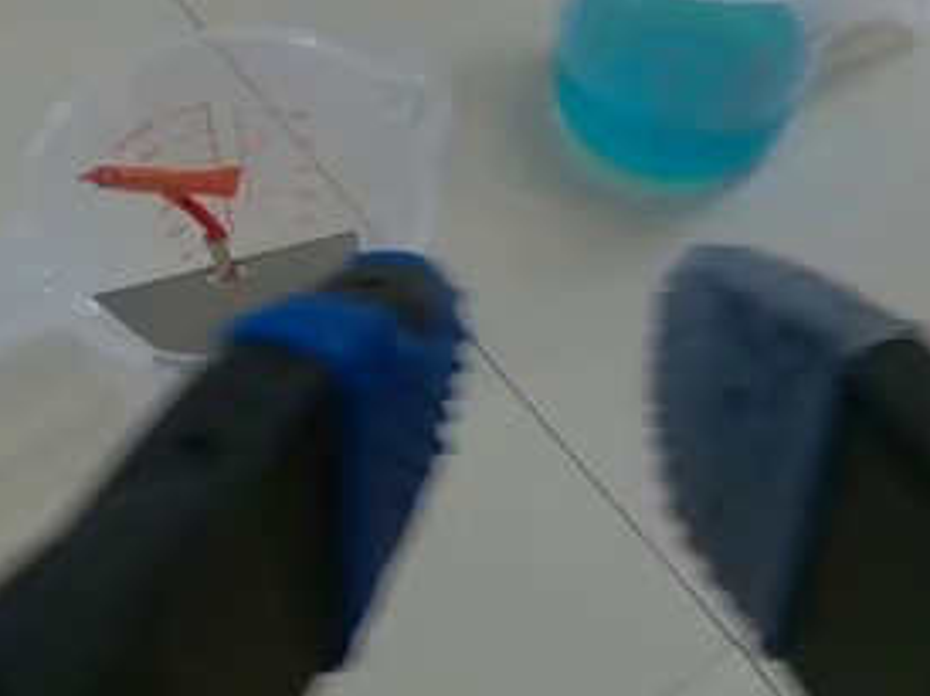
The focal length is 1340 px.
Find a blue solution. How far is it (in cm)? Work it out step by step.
Position in the image: (677, 86)
Edge pixels: (559, 41), (796, 101)
Span in pixels = √((796 − 559)² + (101 − 41)²) = 244 px
True span ≈ 7.3 cm
Distance = focal length × true span / span in pixels = 1340 × 7.3 / 244 = 40.1 cm
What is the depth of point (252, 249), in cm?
37.1
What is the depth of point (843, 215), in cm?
40.7
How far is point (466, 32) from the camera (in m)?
0.45
